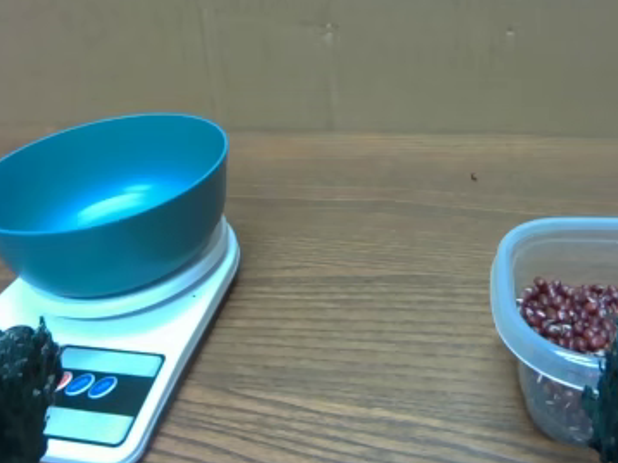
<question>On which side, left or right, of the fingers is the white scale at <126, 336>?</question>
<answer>left</answer>
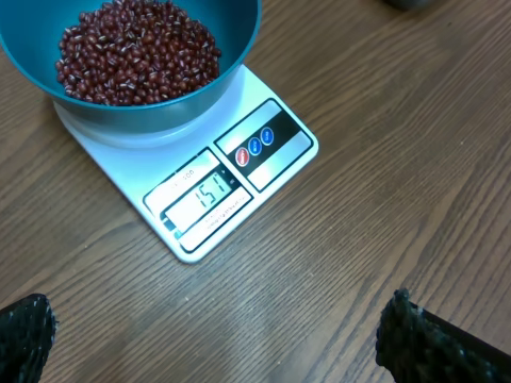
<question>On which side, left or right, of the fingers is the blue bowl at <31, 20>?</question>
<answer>left</answer>
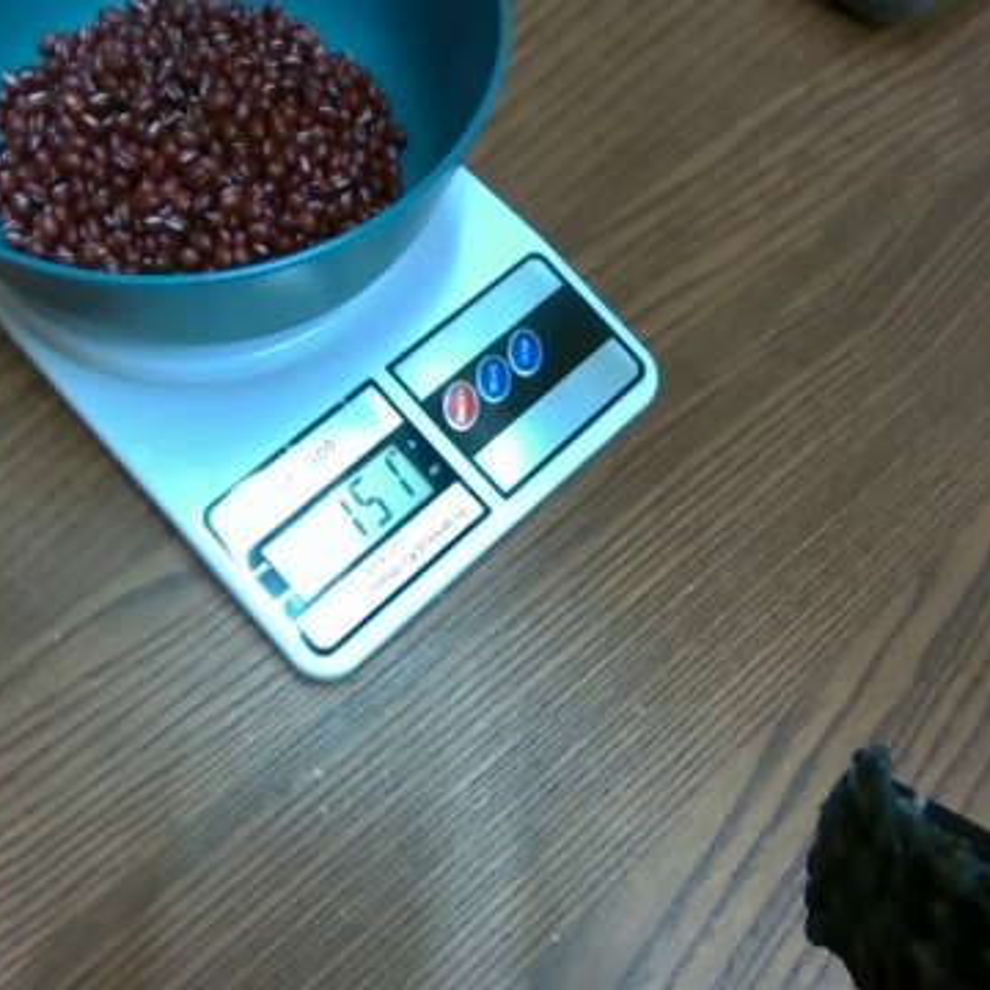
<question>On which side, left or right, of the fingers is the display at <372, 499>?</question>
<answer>left</answer>
